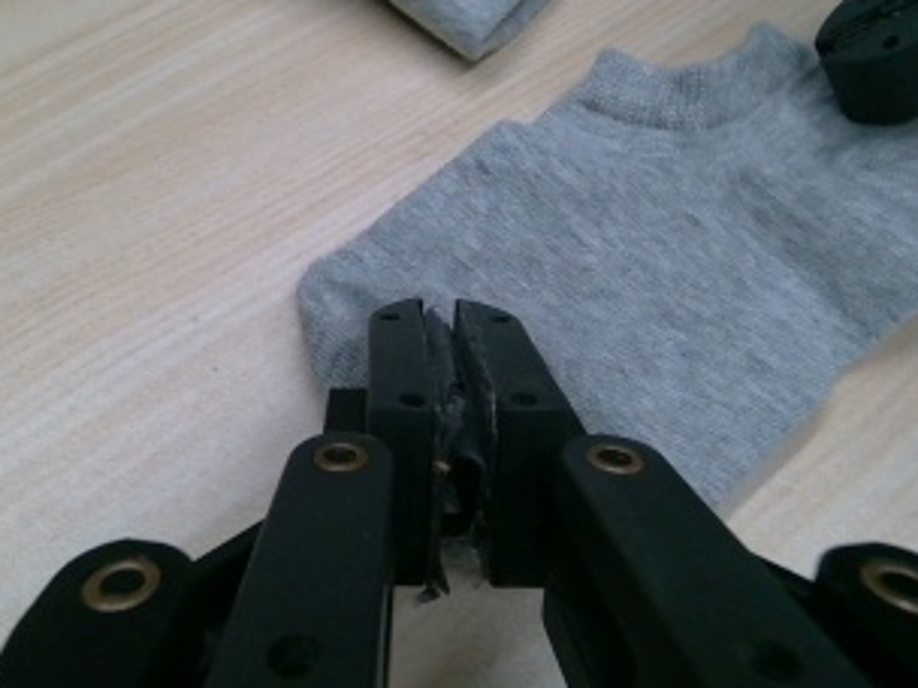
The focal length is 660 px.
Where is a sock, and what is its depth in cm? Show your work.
Pixel: (711, 251)
Endpoints: (517, 123), (792, 428)
Size in pixels = √((792 − 517)² + (428 − 123)²) = 411 px
Real size ≈ 8.1 cm
Distance from the camera = focal length × real size / size in pixels = 660 × 8.1 / 411 = 13.0 cm
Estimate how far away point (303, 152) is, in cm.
14.4
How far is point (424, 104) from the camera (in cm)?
15.3
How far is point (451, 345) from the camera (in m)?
0.100
